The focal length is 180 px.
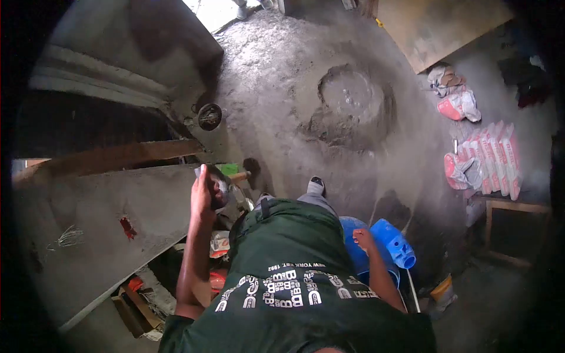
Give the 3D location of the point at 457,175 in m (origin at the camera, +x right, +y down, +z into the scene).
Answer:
(1.492, -0.017, 1.067)

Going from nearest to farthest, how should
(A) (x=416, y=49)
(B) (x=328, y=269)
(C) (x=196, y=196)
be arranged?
(B) (x=328, y=269)
(C) (x=196, y=196)
(A) (x=416, y=49)

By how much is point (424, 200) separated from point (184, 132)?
222.0 centimetres

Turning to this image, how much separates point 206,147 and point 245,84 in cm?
62.2

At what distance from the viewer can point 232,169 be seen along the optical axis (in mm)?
1466

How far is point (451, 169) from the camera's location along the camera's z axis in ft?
3.75

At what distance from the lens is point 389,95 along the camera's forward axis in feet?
3.91

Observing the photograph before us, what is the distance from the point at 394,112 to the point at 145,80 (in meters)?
2.09

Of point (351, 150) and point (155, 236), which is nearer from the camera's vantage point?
point (155, 236)

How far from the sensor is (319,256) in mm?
333

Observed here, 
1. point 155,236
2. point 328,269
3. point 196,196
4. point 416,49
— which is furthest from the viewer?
point 416,49

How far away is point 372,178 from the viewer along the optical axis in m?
1.34

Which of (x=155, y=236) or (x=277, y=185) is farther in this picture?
(x=277, y=185)

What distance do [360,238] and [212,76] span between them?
1.59 metres

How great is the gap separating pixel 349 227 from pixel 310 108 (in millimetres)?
868

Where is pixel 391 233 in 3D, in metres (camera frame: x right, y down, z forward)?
(0.745, 0.405, 1.105)

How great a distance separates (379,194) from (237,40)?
1.85 meters

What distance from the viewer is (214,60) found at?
1231 mm

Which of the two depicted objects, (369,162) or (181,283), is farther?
(369,162)

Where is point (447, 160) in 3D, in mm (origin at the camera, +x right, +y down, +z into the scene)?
(1476, -149, 1185)

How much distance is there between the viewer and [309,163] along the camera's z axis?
1.38 meters

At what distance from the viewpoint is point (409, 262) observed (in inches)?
37.58

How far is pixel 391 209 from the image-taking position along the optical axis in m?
1.36
